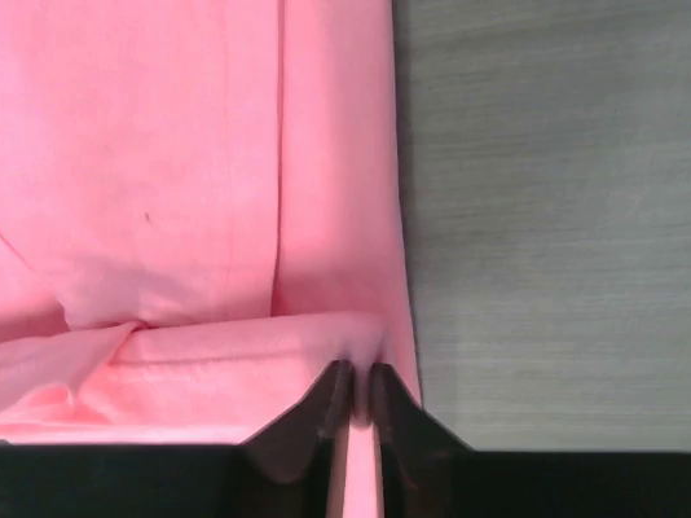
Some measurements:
forward gap from fingertips along the approach axis to the cloth seen at (x=177, y=225):
5.4 centimeters
lateral correction for the cloth seen at (x=177, y=225):
6.4 centimeters to the left
